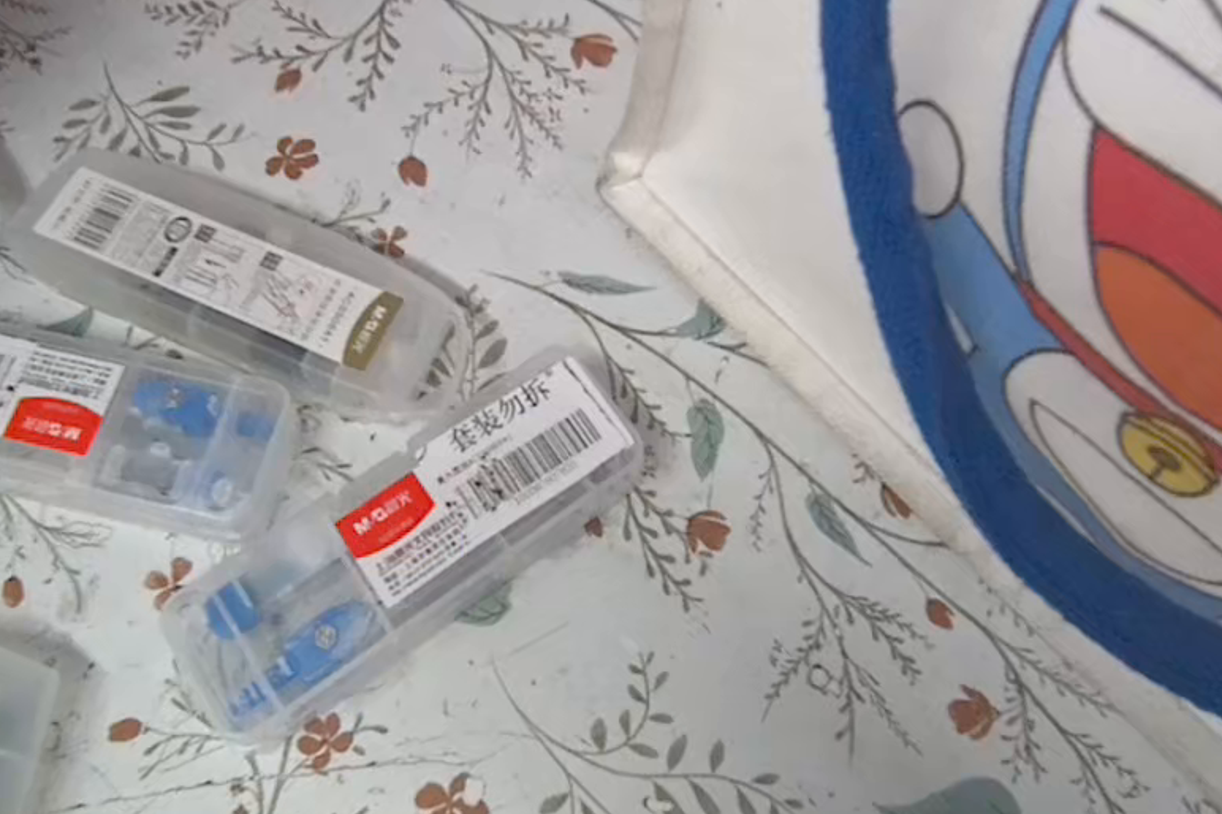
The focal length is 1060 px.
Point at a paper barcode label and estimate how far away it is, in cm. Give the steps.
Position in the image: (542, 437)
Edges: (360, 567), (600, 394)
Apparent size = √((600 - 360)² + (567 - 394)²) = 296 px
Real size ≈ 7.7 cm
Distance from the camera = focal length × real size / apparent size = 1060 × 7.7 / 296 = 27.6 cm
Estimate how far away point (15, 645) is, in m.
0.28
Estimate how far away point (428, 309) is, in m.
0.32
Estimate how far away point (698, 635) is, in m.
0.28
